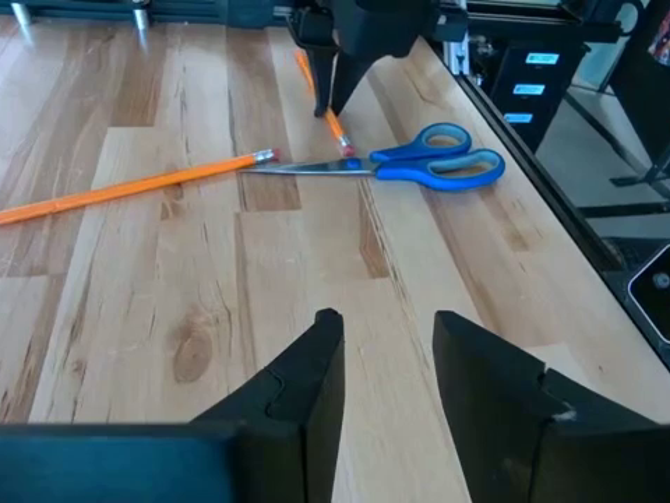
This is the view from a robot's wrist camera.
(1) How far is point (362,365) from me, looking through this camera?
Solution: Depth: 8.9 in.
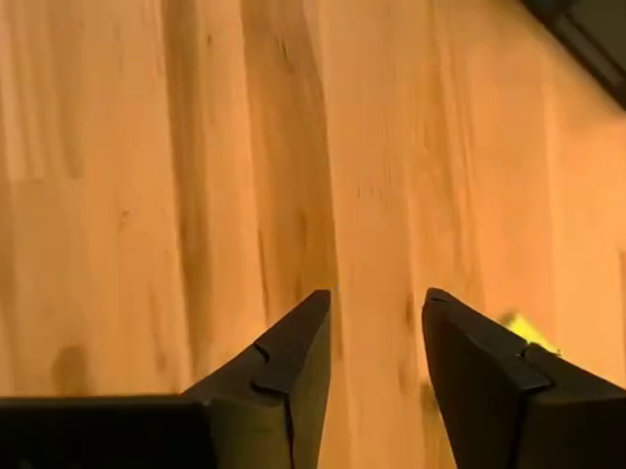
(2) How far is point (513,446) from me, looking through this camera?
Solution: Depth: 2.4 in.
